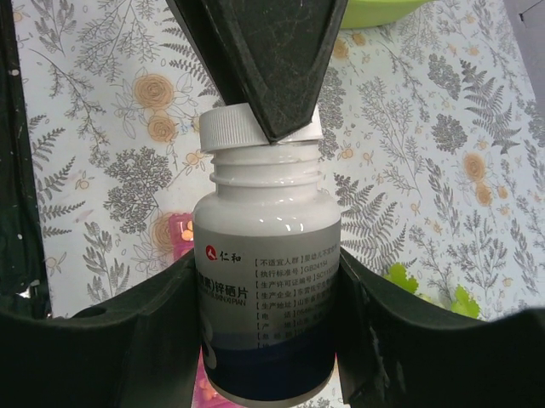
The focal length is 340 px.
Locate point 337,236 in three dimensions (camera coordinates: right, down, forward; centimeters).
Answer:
(2.1, 0.9, 10.8)

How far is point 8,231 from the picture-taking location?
0.281 metres

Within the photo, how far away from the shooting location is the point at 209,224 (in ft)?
0.324

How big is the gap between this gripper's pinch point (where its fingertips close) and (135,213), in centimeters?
20.8

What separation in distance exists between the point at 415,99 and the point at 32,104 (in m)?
0.444

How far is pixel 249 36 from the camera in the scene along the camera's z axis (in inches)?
3.24

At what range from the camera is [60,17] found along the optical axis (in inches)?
12.81

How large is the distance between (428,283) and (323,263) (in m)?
0.355

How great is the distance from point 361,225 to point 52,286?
0.312m

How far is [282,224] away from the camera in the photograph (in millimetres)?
94

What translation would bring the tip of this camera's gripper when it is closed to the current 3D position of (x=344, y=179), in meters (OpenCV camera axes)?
(0.085, -0.052, 0.243)

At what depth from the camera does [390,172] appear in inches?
16.37

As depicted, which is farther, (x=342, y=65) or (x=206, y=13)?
(x=342, y=65)

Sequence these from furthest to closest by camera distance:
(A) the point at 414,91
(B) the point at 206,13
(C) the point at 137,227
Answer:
(A) the point at 414,91
(C) the point at 137,227
(B) the point at 206,13

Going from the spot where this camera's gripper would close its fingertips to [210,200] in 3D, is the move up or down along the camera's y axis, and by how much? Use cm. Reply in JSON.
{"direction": "up", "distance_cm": 2.1}

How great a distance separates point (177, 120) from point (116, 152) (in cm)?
6.8

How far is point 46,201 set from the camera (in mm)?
292

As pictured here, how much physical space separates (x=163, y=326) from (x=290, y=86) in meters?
0.070

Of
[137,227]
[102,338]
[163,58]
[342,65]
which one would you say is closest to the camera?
[102,338]

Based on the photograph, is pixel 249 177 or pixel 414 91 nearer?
pixel 249 177

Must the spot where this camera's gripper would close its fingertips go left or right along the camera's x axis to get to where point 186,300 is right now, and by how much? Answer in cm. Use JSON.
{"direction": "left", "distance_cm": 2.5}

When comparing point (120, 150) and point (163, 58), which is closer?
point (120, 150)

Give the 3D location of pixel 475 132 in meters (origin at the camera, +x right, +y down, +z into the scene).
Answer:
(0.293, -0.109, 0.479)

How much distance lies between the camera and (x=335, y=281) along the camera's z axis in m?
0.114

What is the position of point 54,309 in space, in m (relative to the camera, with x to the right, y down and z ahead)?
(-0.183, 0.086, 0.278)

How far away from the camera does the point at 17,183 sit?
0.290 m
